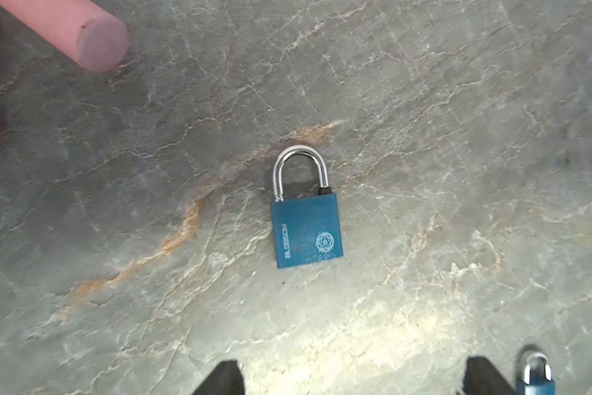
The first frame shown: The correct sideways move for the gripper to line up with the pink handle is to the left.
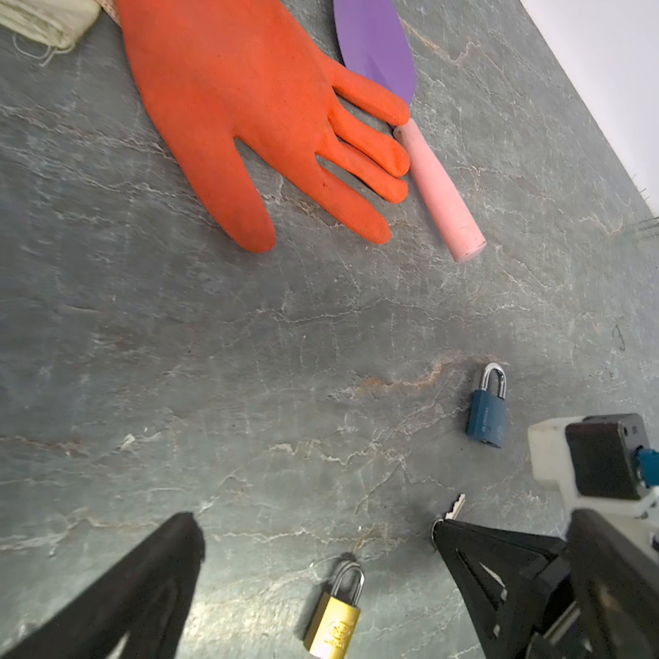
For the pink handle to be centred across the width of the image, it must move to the left.
